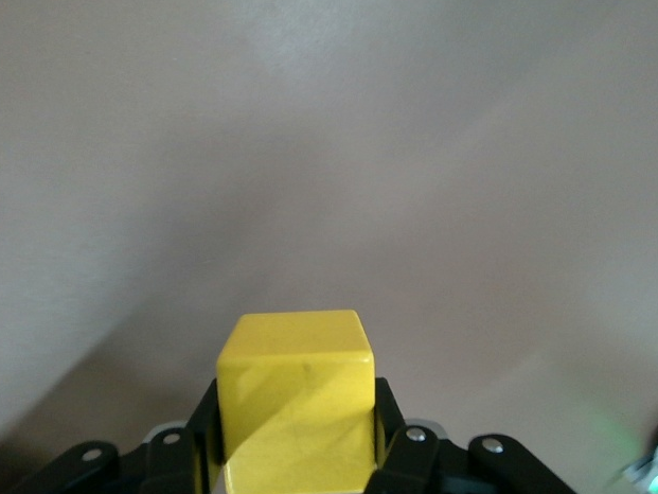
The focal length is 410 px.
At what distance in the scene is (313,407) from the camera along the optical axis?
0.439 feet

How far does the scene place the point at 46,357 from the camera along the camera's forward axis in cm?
38.3

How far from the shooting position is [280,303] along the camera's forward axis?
399 mm

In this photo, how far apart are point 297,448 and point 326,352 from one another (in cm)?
3.4

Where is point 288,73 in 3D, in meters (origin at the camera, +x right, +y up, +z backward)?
(-0.032, 0.138, -0.326)

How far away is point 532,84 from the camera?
35.7 centimetres

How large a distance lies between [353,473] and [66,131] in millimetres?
325

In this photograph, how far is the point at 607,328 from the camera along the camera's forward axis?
0.471 m

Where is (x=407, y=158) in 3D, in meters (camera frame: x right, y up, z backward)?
(0.070, 0.079, -0.365)

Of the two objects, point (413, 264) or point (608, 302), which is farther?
point (608, 302)

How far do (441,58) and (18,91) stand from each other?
32.9cm

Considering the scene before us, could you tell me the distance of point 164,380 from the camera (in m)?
0.410

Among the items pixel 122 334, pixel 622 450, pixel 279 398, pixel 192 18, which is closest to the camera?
pixel 279 398

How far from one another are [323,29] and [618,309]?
437 millimetres

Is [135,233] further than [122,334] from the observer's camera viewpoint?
No

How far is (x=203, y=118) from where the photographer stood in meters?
0.328

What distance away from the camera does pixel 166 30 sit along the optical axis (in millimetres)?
303

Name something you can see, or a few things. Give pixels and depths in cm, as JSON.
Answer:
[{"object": "yellow block", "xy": [296, 398], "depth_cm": 13.3}]
